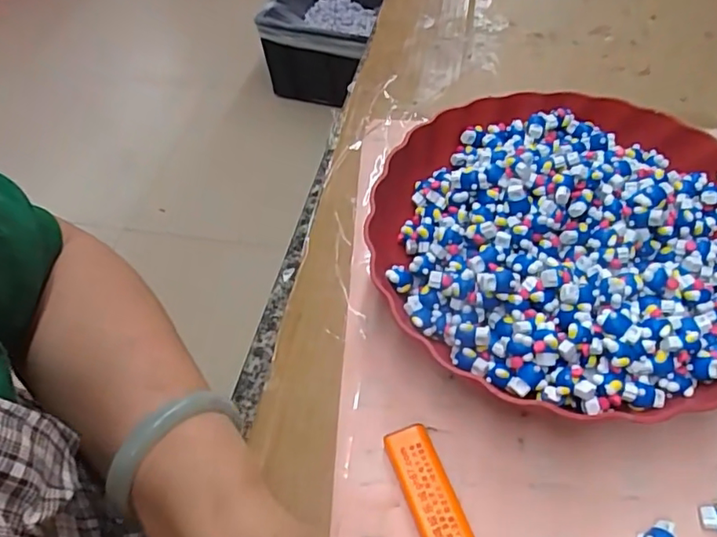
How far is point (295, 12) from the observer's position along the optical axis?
1.97m

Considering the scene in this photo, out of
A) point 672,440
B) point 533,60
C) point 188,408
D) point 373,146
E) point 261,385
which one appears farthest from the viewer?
point 533,60

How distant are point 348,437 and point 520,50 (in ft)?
1.37

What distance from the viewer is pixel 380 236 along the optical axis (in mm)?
345

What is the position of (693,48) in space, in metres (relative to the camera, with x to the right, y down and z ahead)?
(0.331, -0.217, 0.543)

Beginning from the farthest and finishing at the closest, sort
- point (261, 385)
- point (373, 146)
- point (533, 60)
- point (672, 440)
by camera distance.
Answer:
point (533, 60) → point (373, 146) → point (261, 385) → point (672, 440)

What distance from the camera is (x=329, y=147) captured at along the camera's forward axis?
47.5cm

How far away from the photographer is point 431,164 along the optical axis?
402 mm

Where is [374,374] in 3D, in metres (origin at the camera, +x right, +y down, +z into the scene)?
(0.010, 0.062, 0.330)

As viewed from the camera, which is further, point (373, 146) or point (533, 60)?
point (533, 60)

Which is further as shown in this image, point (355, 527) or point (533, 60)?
point (533, 60)

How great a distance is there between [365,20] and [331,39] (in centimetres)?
57.8

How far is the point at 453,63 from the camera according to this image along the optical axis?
53.4cm

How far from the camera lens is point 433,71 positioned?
524mm

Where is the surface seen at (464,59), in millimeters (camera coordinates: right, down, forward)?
(101, -198, 536)

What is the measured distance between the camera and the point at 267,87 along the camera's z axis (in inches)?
83.04

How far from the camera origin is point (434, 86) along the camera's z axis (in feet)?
1.68

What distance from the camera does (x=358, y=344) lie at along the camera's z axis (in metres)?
0.34

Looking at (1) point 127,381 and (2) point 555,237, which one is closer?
(1) point 127,381

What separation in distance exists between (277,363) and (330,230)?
111 millimetres

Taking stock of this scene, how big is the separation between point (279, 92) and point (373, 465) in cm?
179.2

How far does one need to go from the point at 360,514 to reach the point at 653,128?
32.1 cm

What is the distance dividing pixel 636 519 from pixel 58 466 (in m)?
0.26
